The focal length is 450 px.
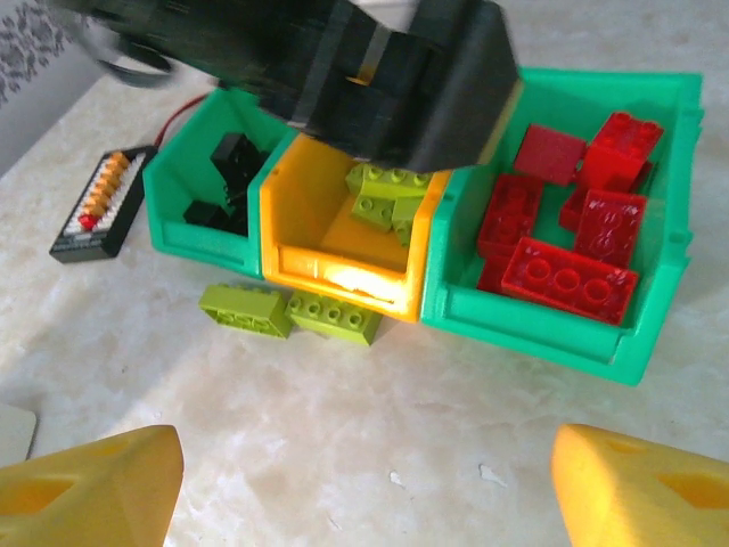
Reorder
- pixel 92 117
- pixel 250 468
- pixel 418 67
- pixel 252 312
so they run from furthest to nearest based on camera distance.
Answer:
pixel 92 117 > pixel 252 312 > pixel 250 468 > pixel 418 67

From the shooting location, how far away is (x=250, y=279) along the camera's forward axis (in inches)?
14.49

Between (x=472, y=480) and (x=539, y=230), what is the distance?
17.3 cm

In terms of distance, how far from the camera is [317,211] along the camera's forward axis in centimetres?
34.7

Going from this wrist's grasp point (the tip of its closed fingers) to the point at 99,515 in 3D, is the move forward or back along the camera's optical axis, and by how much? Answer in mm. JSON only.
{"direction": "back", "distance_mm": 27}

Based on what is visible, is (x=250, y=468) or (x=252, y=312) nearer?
(x=250, y=468)

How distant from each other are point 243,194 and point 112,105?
37.3 cm

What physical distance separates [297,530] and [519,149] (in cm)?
27.8

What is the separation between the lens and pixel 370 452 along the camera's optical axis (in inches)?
10.58

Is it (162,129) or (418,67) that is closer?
(418,67)

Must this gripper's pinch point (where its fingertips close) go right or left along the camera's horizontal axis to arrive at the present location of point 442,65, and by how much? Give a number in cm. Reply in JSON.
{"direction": "right", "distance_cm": 2.5}

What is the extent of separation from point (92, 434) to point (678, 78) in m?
0.453

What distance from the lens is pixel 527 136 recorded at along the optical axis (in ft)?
0.985

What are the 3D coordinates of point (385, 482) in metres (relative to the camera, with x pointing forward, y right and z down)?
(0.258, 0.012, 0.118)

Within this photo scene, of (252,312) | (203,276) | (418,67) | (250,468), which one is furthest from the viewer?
(203,276)

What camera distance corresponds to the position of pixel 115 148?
54.1 cm

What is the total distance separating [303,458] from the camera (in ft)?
0.910

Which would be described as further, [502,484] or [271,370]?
[271,370]

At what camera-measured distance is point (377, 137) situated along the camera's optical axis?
152 millimetres

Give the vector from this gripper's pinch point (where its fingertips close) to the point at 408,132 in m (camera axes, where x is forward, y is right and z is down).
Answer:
(0.066, 0.015, -0.087)

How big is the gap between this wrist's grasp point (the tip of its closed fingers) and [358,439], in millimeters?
193

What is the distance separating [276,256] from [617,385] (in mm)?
226

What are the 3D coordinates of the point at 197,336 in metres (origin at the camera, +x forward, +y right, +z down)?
(0.351, -0.131, 0.046)

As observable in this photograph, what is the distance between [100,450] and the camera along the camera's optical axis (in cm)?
7.8

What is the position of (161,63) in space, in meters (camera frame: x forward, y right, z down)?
(0.160, -0.073, -0.077)

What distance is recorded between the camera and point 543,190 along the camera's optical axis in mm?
333

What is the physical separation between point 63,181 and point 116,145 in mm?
76
